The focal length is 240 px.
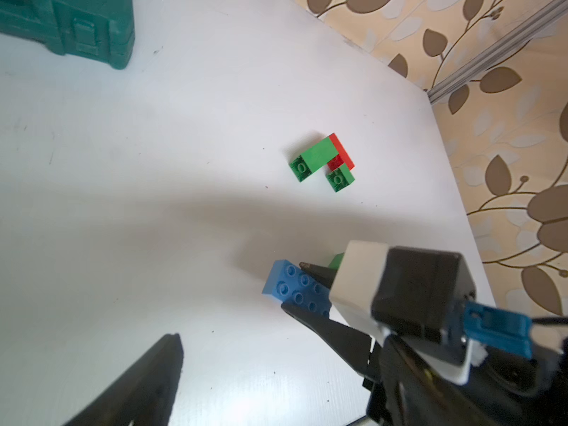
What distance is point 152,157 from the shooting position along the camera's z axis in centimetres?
25.2

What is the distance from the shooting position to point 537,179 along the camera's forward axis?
1.981 feet

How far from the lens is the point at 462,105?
2.500ft

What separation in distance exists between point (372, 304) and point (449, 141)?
35.13 inches

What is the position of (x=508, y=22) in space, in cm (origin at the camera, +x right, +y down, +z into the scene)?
(58.9, -47.0, 62.5)

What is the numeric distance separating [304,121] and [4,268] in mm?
381

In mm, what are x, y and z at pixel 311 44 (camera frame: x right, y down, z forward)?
(57, -328, 493)

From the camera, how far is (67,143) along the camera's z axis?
0.707 feet

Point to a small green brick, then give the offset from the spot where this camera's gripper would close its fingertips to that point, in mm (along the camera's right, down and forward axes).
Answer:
(340, 178), offset (90, -101, 280)

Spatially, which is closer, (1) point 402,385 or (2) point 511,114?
(1) point 402,385

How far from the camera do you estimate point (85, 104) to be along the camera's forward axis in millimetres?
233

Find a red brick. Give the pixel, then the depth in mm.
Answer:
[342, 151], 384 mm

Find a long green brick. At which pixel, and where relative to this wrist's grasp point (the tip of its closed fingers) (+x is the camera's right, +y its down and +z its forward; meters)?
(319, 153), offset (0.053, -0.133, 0.257)

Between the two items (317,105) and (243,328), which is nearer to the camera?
(243,328)

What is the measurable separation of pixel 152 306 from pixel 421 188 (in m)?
0.575

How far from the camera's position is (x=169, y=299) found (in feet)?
0.727

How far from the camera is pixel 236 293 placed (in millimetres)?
256

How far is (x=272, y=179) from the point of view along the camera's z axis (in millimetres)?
330

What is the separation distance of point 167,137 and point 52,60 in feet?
0.385

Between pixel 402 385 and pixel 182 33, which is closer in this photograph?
pixel 402 385
